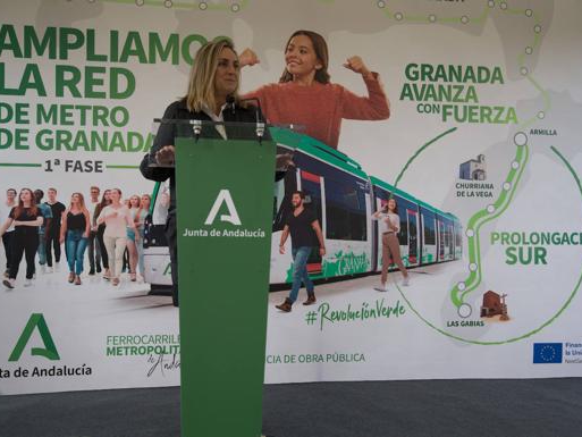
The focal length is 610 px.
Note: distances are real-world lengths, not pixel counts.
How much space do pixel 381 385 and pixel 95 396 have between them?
6.01ft

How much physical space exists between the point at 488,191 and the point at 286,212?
1501 mm

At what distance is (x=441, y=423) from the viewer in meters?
3.14

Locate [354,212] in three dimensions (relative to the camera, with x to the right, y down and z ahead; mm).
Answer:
(449, -40, 4298)

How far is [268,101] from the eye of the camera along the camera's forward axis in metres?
4.23

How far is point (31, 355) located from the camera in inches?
155

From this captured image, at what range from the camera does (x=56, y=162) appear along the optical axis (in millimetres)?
4021

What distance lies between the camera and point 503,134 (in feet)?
14.6

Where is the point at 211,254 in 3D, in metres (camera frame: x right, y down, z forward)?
(-0.28, 0.13, 2.13)

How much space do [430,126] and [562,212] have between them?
46.6 inches

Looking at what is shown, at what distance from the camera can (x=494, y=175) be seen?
14.5 ft

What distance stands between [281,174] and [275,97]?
1.87 meters

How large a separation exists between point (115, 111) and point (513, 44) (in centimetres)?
292

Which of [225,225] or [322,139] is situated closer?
[225,225]

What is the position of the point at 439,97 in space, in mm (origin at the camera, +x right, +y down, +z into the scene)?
(1085, -886, 4425)

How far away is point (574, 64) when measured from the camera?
4.57m

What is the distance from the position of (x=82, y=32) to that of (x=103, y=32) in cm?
14

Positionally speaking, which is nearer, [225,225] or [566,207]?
[225,225]

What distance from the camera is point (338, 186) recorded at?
4.24 meters

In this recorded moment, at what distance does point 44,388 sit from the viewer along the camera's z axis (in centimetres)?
393

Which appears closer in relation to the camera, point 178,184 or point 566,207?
point 178,184
